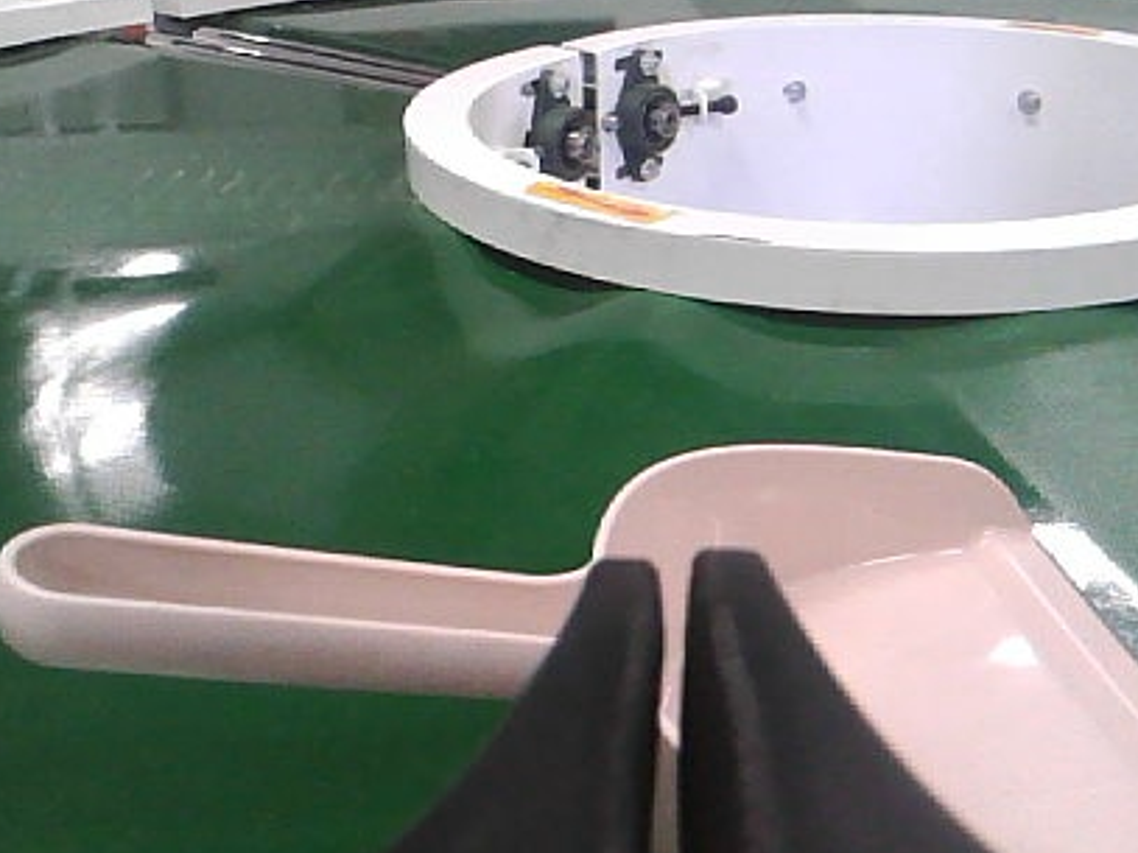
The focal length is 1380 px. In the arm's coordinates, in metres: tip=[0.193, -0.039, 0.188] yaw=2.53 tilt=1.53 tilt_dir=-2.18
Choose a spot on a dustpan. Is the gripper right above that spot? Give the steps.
Dustpan: pixel (940, 641)
Going straight down, the gripper lands: below the image
Gap right in the image ≈ 0.074 m
Gap up in the image ≈ 0.228 m
Image right, in the arm's axes = (cos(yaw), sin(yaw)) = (cos(2.53), sin(2.53)) = (-0.819, 0.574)
Image up, in the arm's axes = (-sin(yaw), cos(yaw)) = (-0.574, -0.819)
Move = gap right * image right + gap up * image up = 0.074 * (-0.819, 0.574) + 0.228 * (-0.574, -0.819) = (-0.191, -0.144) m
Goal = tip + move = (0.193, -0.039) + (-0.191, -0.144) = (0.002, -0.183) m
Length of the move = sqrt((-0.191)^2 + (-0.144)^2) = 0.239 m
Lined up (within 0.02 m)? 0.239 >= 0.02, so no
